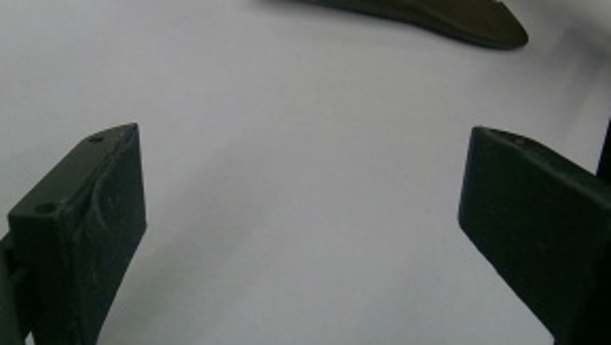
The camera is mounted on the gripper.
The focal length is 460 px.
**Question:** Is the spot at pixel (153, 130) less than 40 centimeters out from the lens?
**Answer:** yes

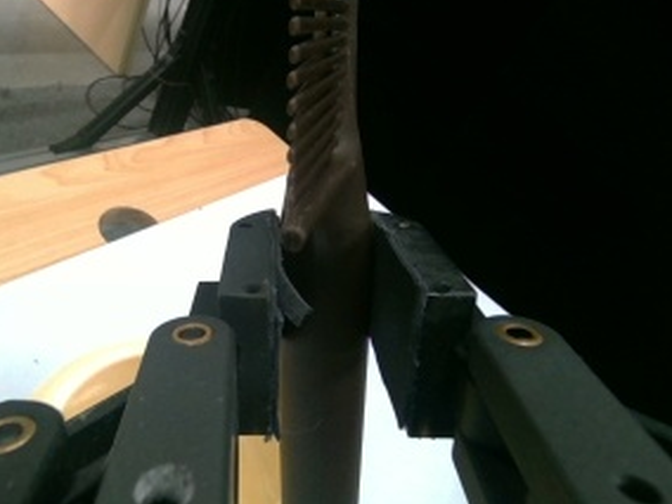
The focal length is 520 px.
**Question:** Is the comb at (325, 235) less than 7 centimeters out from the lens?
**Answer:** no

